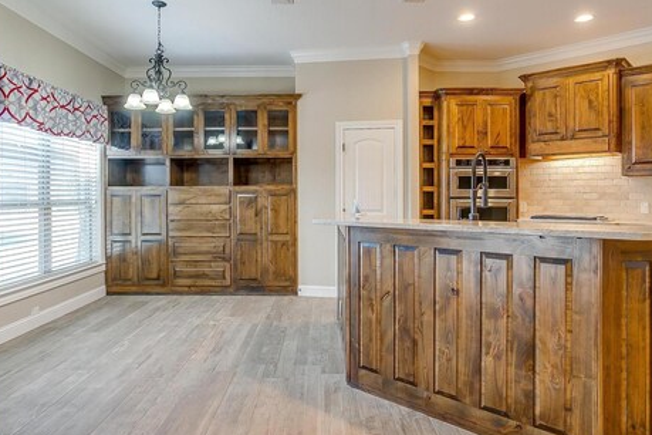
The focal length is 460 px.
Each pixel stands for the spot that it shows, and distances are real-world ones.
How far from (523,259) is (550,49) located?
4.25 meters

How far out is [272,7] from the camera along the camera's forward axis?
165 inches

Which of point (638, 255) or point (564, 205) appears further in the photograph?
point (564, 205)

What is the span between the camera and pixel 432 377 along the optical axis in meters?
2.51

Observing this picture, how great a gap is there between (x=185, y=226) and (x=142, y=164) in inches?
45.4

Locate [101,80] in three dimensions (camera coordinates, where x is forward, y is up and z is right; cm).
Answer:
(561, 168, -274)

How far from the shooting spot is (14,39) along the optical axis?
399 cm

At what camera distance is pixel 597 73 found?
4859 mm

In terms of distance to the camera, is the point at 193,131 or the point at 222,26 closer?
the point at 222,26

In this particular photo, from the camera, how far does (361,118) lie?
551cm

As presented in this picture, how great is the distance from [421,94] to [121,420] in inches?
184

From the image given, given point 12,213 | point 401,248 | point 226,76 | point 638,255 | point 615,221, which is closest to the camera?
point 638,255

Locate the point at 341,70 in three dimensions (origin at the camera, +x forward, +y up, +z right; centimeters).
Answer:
(552, 177, 19)

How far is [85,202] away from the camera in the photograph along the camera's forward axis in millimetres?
5305

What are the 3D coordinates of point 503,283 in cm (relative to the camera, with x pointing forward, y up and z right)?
(222, -31, 84)

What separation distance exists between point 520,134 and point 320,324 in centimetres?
330

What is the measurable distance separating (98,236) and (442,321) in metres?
4.61

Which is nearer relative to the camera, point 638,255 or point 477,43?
point 638,255

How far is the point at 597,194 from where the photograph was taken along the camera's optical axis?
525 centimetres

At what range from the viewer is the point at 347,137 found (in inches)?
218

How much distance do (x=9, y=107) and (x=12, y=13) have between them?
35.0 inches

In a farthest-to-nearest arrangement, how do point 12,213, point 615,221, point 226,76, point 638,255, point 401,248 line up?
1. point 226,76
2. point 615,221
3. point 12,213
4. point 401,248
5. point 638,255

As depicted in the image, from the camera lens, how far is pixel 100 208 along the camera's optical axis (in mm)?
5591
